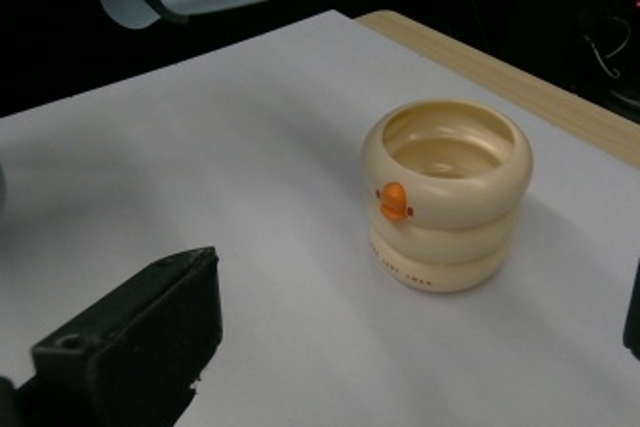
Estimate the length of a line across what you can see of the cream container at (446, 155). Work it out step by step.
Actual span ≈ 12.6 cm
Edges: (446, 100), (446, 290)
Span in pixels = 290 - 100 = 190 px
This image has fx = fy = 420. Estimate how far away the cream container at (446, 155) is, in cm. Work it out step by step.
Distance from the camera = focal length * actual span / span in pixels = 420 * 12.6 / 190 = 27.9 cm
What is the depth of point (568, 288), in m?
0.288
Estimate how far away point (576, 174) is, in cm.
36.5
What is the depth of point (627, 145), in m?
0.421
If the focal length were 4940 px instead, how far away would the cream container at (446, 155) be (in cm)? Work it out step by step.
Distance from the camera = focal length * actual span / span in pixels = 4940 * 12.6 / 190 = 327.6 cm
